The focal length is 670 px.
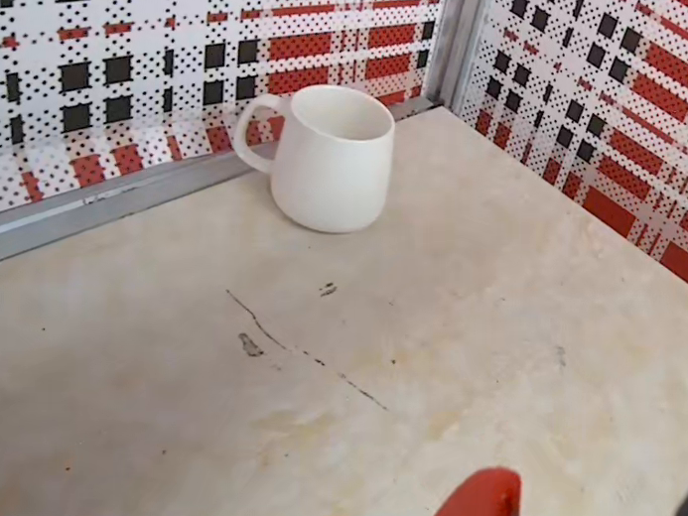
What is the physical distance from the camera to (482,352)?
52.9 centimetres

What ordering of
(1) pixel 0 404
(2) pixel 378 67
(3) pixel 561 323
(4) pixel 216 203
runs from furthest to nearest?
(2) pixel 378 67, (4) pixel 216 203, (3) pixel 561 323, (1) pixel 0 404

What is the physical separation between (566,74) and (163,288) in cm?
47.0

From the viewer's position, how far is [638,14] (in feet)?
2.100

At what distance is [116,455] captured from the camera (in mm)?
441

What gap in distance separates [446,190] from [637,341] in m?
0.239

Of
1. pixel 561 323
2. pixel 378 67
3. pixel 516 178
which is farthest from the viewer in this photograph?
pixel 378 67

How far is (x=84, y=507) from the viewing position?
1.373ft

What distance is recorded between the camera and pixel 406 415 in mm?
480

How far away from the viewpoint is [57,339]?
495 millimetres

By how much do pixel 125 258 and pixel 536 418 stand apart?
0.313 metres

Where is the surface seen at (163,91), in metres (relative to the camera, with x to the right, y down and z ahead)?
(-0.138, -0.132, 0.639)

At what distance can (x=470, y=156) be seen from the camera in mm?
733

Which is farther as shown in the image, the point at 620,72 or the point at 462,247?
the point at 620,72

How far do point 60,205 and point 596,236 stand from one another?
1.530 feet

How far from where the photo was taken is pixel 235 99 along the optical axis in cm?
68.8

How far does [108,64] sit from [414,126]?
295mm

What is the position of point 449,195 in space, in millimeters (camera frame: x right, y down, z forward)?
(107, -58, 672)

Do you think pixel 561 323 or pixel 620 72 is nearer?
pixel 561 323

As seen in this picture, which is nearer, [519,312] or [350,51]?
[519,312]

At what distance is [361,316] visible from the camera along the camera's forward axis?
0.540 metres

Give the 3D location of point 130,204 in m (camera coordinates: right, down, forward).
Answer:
(-0.150, -0.039, 0.597)

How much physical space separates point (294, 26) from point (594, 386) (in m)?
0.420
